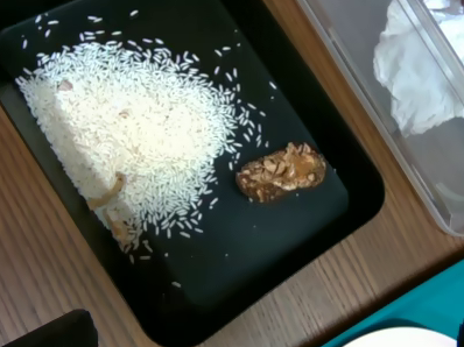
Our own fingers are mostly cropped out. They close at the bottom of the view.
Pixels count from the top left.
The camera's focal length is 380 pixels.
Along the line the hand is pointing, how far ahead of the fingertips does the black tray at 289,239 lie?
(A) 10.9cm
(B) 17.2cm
(B) 17.2cm
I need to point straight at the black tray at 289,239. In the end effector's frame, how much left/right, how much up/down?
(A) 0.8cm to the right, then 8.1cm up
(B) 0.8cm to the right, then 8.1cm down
(B) 0.8cm to the right, then 8.1cm down
